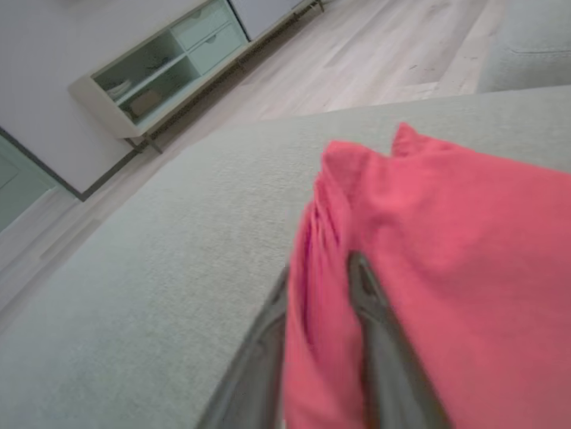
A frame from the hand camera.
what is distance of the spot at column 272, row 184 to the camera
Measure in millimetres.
Relative to the camera, the spot at column 272, row 184 sits at a depth of 268 mm.

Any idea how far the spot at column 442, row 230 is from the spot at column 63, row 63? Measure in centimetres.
The distance separating the spot at column 442, row 230 and the spot at column 63, row 63 is roughly 237.1 cm.

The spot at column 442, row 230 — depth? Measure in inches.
The spot at column 442, row 230 lies at roughly 4.7 in from the camera.

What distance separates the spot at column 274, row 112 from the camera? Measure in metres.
Relative to the camera, the spot at column 274, row 112 sits at a depth of 1.509 m.

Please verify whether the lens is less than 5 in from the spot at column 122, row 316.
No

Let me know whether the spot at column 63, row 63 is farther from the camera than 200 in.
No

